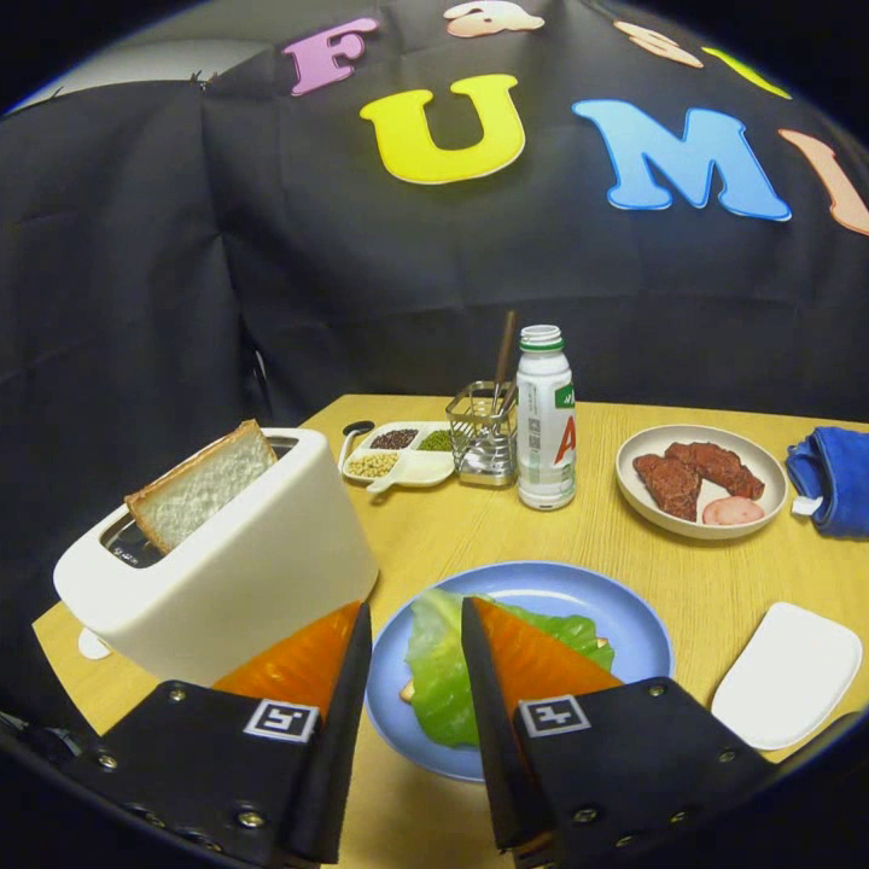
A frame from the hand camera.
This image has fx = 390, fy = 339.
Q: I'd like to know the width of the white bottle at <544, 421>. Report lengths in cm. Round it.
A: It measures about 6 centimeters.
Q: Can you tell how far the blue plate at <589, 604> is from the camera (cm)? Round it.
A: 25 centimeters, roughly.
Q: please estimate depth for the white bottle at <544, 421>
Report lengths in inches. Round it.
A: The white bottle at <544, 421> sits about 14 inches away.
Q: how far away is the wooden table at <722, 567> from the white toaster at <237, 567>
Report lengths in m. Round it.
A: I get 0.38 meters.
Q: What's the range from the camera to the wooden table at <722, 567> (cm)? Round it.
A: Looks like 25 centimeters.
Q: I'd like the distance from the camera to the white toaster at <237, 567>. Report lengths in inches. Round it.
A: Looks like 7 inches.
